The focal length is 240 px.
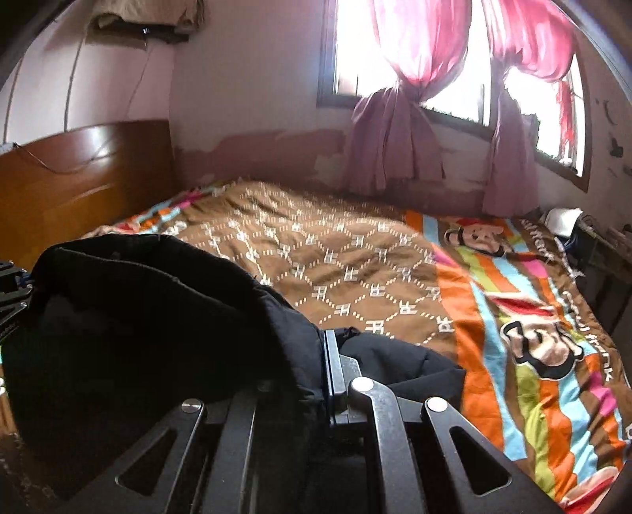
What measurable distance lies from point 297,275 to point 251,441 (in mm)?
432

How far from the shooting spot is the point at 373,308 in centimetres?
38.9

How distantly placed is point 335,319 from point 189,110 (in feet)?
4.637

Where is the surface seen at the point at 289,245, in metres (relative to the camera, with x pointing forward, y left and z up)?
(0.545, 0.050, 0.067)

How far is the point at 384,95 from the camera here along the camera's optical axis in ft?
2.736

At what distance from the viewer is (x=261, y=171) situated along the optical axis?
45.98 inches

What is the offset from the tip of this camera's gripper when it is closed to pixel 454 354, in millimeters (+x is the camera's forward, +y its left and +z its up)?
(145, -192, -71)

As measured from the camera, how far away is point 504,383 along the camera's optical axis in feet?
0.859

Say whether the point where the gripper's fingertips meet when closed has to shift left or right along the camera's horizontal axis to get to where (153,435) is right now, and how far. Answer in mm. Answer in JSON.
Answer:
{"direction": "left", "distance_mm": 44}

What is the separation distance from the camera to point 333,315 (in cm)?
39.5

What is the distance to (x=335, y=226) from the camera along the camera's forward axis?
58.3cm

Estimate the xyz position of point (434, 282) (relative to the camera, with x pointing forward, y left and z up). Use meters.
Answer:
(0.415, -0.230, -0.014)

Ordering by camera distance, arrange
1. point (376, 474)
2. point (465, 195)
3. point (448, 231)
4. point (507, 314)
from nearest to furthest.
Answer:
point (376, 474) < point (507, 314) < point (448, 231) < point (465, 195)

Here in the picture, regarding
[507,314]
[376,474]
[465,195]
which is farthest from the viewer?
[465,195]

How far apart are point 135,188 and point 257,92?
2.550ft

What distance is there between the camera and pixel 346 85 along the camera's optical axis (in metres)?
0.894

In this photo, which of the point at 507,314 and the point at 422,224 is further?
the point at 422,224

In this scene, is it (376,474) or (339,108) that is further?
(339,108)

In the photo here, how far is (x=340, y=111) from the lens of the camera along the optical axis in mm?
947

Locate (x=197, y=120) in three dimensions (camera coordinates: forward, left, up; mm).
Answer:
(1058, 647, 875)

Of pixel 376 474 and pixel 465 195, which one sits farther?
pixel 465 195

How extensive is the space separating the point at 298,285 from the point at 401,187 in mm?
823

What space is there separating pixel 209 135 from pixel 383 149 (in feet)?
3.053

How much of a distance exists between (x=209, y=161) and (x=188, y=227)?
0.706 metres

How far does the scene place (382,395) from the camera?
2.69 inches

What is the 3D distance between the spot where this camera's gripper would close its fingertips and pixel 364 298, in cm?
29.9

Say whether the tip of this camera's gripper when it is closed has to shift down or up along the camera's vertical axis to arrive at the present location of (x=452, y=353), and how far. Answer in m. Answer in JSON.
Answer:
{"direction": "down", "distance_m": 0.069}
